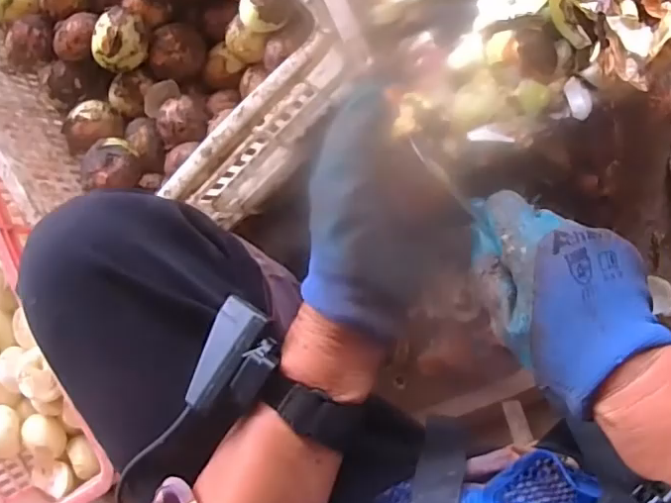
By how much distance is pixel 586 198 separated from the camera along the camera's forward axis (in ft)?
2.246

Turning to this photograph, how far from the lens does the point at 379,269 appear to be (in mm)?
345

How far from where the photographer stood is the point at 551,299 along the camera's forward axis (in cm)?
29.5

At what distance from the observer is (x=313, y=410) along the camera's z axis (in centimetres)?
34.2

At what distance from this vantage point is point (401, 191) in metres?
0.337

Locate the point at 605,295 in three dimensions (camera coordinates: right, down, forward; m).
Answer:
(0.137, 0.023, 0.290)

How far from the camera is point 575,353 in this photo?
11.37 inches

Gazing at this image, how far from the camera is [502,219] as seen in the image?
1.062ft

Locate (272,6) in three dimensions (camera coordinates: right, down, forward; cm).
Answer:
(-7.5, -26.3, 62.2)

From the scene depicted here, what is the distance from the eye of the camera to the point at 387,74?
479 mm

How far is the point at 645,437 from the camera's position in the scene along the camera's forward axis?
27.0 cm
